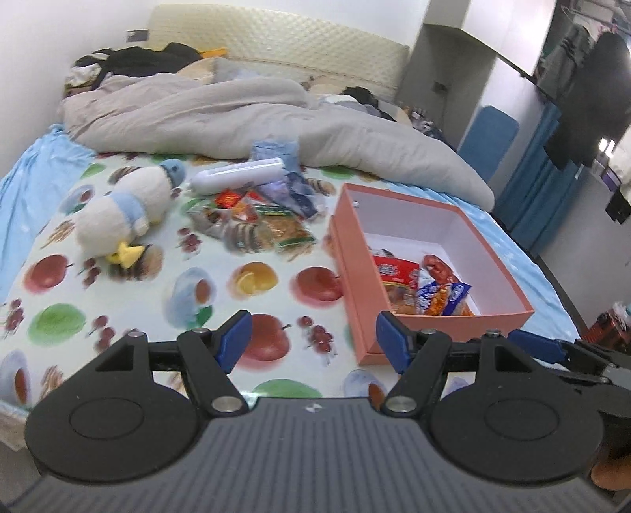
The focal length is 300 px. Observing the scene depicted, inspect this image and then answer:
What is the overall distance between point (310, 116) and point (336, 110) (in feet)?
0.854

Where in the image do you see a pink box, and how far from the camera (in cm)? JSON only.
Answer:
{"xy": [394, 205], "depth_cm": 64.5}

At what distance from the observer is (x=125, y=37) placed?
138.3 centimetres

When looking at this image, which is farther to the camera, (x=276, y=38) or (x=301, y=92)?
(x=276, y=38)

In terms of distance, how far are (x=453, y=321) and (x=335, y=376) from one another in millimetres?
181

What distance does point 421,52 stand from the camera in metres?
1.761

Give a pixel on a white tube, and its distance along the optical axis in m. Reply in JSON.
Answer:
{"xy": [237, 178], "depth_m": 0.642}

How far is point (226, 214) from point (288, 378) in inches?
13.59

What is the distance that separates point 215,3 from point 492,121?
2017 mm

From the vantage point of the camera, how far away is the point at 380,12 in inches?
62.35

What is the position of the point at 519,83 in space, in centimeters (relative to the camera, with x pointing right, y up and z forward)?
(149.9, 121.2, 153.2)

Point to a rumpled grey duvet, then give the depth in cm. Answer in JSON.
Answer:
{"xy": [237, 115], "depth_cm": 79.3}

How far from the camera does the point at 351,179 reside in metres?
0.892

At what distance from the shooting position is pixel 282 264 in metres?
0.543

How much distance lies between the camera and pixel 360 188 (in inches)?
24.08

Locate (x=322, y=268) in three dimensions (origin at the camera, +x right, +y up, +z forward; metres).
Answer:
(0.011, -0.038, 0.565)

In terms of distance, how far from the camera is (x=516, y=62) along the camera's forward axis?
1402 millimetres

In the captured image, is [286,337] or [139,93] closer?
[286,337]

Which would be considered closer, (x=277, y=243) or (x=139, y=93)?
(x=277, y=243)

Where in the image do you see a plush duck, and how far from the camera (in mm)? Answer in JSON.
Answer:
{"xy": [126, 211], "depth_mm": 411}

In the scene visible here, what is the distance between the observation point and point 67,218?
1.523 ft
